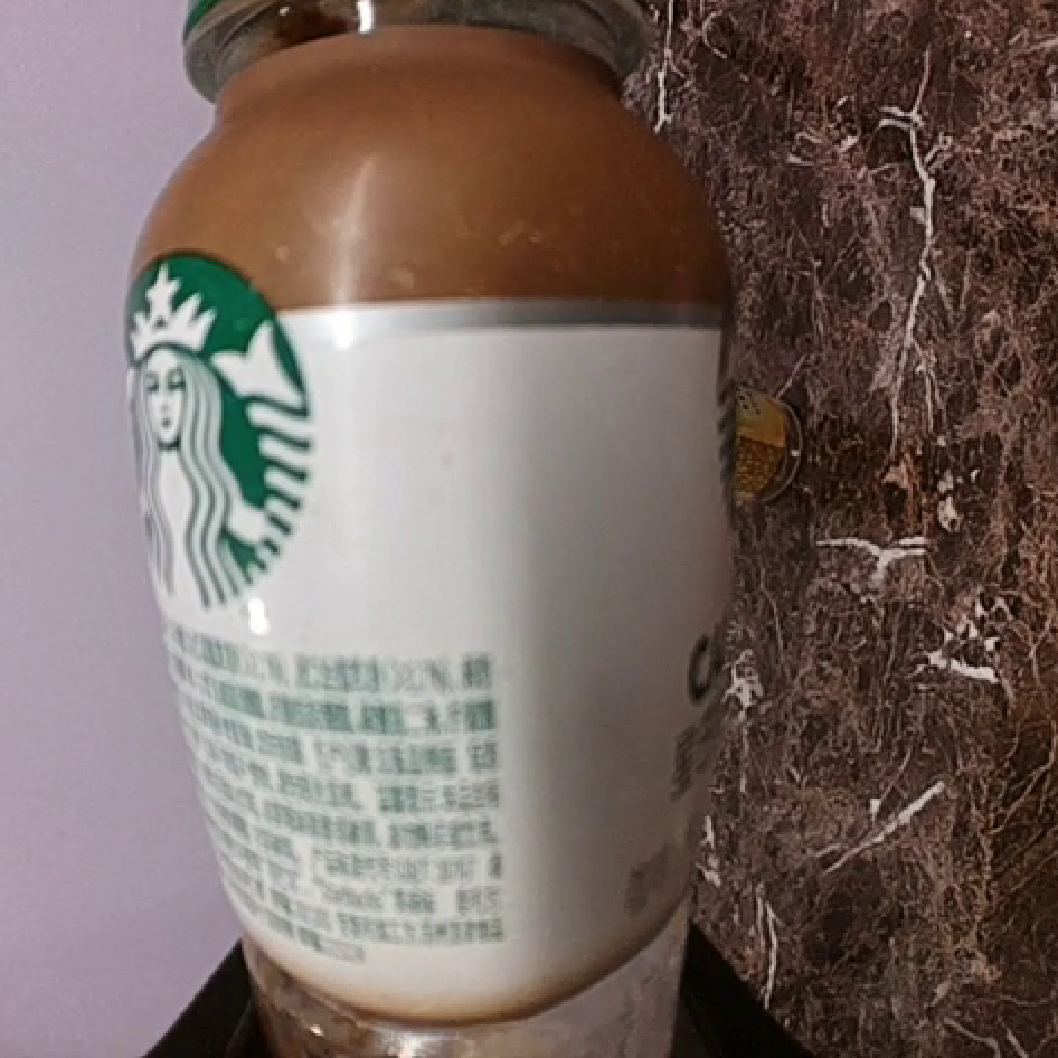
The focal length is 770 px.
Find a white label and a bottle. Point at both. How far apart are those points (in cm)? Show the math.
White label: pixel (452, 698), depth ~ 4.1 cm
Bottle: pixel (432, 392), depth ~ 3.8 cm
Difference across the image ~ 1.6 cm
Depth difference = 4.1 - 3.8 = 0.3 cm
Straight-line distance = sqrt(difference across the image**2 + depth difference**2) = sqrt(1.6**2 + 0.3**2) = 1.6 cm
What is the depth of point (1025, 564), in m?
0.264
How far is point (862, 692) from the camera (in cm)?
33.8
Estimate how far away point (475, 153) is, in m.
0.040
